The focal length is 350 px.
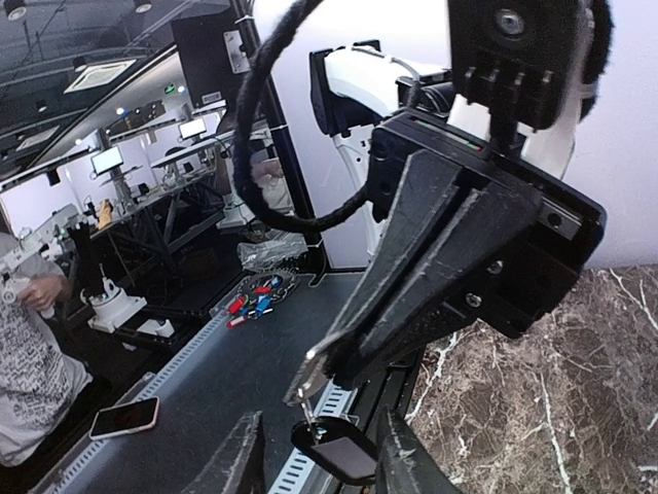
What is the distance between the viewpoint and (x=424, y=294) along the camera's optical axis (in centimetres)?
9.7

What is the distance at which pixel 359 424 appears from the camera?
1.401ft

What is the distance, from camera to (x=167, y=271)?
3.35 metres

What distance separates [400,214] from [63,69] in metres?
5.19

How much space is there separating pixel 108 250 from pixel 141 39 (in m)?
3.03

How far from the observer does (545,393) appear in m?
0.36

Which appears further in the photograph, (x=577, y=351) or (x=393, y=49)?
(x=393, y=49)

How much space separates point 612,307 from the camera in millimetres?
436

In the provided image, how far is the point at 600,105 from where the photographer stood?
1.480 feet

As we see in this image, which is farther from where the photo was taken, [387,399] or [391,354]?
[387,399]

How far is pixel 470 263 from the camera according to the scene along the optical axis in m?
0.10

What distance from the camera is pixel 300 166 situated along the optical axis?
0.76m

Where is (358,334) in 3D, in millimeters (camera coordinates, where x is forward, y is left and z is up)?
(97, -11, -24)

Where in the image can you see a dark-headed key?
(343, 451)

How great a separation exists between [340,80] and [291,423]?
45.1 centimetres

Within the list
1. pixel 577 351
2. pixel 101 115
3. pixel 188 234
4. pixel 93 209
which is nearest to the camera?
pixel 577 351

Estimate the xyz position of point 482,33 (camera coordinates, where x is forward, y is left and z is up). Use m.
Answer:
(0.073, -0.042, 0.056)

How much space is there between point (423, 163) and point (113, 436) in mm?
661
